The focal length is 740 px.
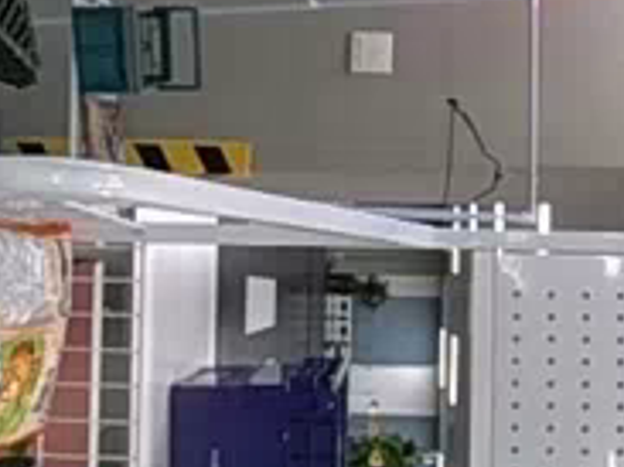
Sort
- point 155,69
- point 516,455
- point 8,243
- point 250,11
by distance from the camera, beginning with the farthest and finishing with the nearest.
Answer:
point 250,11 > point 155,69 > point 516,455 > point 8,243

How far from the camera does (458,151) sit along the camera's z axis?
219.7cm

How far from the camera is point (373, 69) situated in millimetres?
2241

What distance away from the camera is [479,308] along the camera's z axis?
1.749ft

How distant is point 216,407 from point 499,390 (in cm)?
93.1

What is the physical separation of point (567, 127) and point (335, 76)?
708 millimetres

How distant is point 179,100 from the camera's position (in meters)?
2.31

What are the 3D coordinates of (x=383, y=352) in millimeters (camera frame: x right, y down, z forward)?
(1158, 1924, 11770)

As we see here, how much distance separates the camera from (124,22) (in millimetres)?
1802

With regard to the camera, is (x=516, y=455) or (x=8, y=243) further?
(x=516, y=455)

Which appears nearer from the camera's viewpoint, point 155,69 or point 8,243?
point 8,243

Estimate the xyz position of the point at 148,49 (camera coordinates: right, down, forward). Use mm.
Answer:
(-405, -457, 1873)

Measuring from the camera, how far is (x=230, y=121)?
7.500 ft

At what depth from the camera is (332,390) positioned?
1347mm

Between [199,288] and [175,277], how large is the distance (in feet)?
0.49

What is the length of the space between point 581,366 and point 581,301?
47 millimetres

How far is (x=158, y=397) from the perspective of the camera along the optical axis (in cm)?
132.8

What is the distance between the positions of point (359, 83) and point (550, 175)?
2.136ft

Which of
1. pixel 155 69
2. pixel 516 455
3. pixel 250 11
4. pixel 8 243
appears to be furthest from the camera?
pixel 250 11

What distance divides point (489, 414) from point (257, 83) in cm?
187.1

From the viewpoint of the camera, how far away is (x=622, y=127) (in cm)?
217.0

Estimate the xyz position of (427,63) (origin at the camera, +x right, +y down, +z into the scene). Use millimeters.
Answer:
(349, -509, 2231)

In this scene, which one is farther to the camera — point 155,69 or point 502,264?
point 155,69
